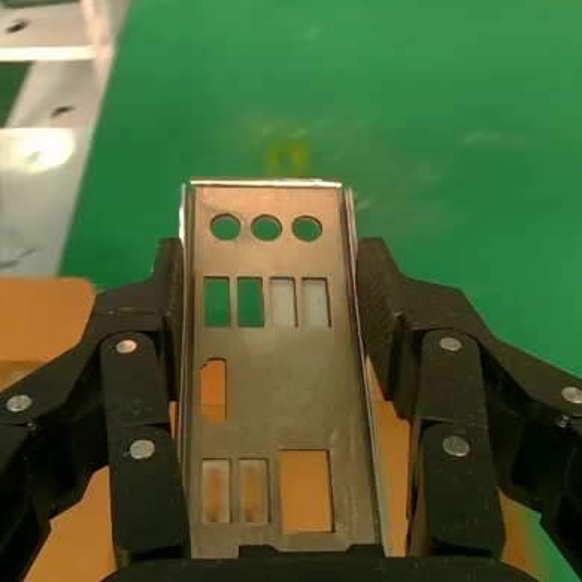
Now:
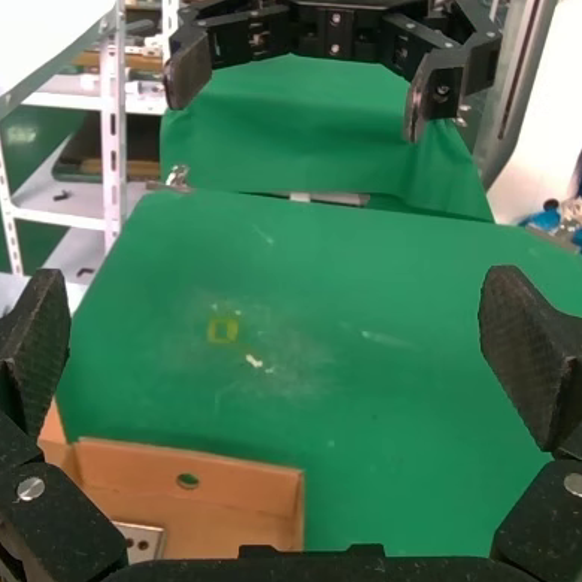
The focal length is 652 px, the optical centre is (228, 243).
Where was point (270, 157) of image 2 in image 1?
out of view
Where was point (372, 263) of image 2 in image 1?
[452, 41]
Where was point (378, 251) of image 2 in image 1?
[455, 25]
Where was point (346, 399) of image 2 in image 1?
[473, 226]
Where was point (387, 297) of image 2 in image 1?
[484, 84]
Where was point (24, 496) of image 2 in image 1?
on the gripper
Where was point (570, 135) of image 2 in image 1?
out of view
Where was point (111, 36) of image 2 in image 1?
out of view
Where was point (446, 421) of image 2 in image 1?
out of view
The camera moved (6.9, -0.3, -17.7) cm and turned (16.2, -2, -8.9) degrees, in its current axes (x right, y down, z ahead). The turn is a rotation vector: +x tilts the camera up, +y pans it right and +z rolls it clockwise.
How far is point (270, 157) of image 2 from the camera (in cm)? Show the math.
In image 1: out of view, so can't triangulate
Estimated depth ≈ 138.1 cm
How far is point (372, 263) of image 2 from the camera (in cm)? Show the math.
In image 1: (452, 41)
Lens distortion: small
Corrected for the turn = (452, 41) rotated by (-16.2, 2, 8.9) degrees = (483, 267)
Shift in x = 483 - 372 = 111 px
Pixels from centre = 483 - 228 = 255 px
Depth = (focal length * move right - pixels from centre * move ahead) / shift = (652 * 6.9 - 255 * (-17.7)) / 111 = (4498.8 - (-4513.5)) / 111 = 9012.3 / 111 = 81.2 cm
